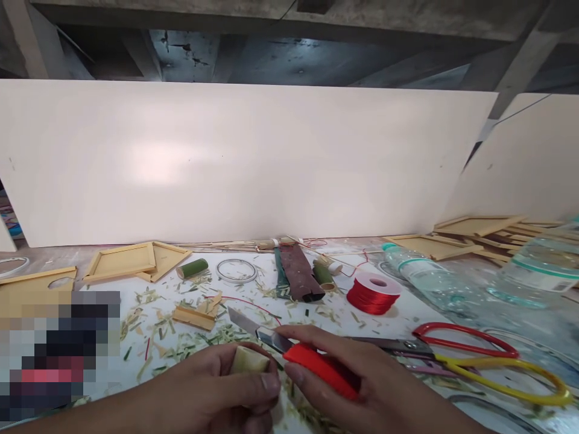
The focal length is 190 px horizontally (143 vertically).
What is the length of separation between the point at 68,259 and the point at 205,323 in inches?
15.57

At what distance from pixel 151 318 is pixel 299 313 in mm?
234

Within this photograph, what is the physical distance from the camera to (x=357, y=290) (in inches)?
14.91

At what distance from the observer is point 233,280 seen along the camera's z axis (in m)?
0.369

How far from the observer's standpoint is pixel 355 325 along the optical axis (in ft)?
1.143

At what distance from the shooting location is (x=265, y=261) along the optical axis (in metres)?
0.459

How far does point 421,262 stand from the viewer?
48.9 cm

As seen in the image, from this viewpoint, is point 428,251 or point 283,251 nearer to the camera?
point 283,251

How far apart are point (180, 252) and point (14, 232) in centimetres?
60.4

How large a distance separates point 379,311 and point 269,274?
0.179 metres

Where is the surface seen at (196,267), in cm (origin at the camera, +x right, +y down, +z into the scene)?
(-18.3, 14.1, 36.0)

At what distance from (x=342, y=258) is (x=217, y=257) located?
0.307 metres

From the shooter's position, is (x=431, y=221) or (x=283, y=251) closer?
(x=283, y=251)

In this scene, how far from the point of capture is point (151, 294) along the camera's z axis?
10.96 inches

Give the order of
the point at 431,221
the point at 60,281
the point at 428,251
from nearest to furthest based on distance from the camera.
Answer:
the point at 60,281 < the point at 428,251 < the point at 431,221

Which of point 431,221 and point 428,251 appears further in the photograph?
point 431,221

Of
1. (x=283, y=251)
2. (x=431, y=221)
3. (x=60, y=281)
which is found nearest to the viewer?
(x=60, y=281)

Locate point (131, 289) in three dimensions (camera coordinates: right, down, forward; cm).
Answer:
(-27.5, 17.8, 27.4)

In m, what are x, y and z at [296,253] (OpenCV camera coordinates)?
(0.011, 0.115, 0.503)

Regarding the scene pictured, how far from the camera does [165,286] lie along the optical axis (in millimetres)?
306

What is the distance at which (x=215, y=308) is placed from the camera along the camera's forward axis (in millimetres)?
292

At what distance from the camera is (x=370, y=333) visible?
1.110 feet

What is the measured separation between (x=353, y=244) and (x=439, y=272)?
21.7 centimetres
